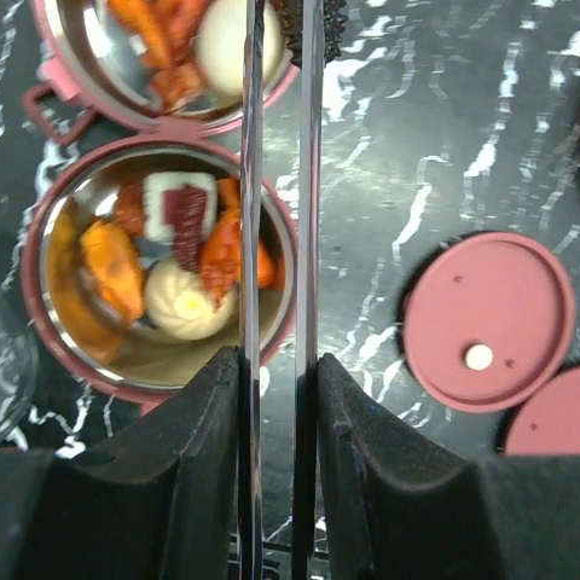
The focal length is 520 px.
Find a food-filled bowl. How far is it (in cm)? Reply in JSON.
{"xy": [133, 329], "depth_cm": 35.9}
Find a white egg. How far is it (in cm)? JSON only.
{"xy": [221, 29], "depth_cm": 30.0}
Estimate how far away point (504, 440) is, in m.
0.445
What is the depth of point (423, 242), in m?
0.396
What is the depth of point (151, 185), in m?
0.307
